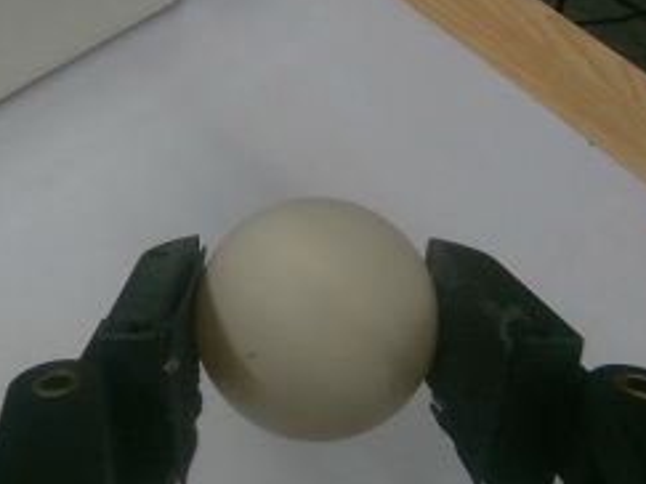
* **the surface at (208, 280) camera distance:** 9.2 cm
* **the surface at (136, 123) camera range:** 29.8 cm
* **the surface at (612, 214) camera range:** 31.9 cm
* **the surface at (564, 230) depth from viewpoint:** 30.9 cm
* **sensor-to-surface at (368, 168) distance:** 30.8 cm
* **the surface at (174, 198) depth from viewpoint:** 28.2 cm
